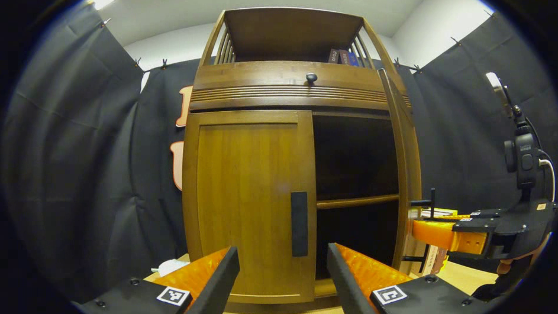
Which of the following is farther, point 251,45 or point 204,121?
point 251,45

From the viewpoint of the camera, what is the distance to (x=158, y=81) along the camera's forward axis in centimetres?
111.1

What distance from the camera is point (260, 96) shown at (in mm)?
425

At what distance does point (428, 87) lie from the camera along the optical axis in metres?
1.019

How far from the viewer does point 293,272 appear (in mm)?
361

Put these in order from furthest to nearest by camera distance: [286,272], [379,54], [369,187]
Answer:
[369,187]
[379,54]
[286,272]

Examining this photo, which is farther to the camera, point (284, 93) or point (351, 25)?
point (351, 25)

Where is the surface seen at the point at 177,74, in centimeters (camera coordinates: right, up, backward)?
(-75.1, 69.8, -112.8)

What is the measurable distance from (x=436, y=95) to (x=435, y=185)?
2.425 ft

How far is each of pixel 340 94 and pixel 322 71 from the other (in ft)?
0.295

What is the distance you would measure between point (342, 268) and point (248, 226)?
0.995 feet

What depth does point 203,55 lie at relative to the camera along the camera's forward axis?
46.6 cm

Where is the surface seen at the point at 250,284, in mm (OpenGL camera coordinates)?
(-70, -345, -355)

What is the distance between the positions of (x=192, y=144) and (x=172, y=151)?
2.487 feet

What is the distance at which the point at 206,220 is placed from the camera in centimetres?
36.7

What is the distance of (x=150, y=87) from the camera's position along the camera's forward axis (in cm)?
107.8

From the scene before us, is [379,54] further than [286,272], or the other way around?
[379,54]

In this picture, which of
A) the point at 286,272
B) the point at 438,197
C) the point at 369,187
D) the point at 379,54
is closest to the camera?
the point at 286,272

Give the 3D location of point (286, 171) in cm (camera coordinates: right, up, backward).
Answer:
(1.5, -3.4, -39.5)

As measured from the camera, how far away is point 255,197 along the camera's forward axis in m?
0.383

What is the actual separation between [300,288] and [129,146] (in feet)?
3.954

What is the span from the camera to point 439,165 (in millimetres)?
982

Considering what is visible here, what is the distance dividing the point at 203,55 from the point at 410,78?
4.843 feet
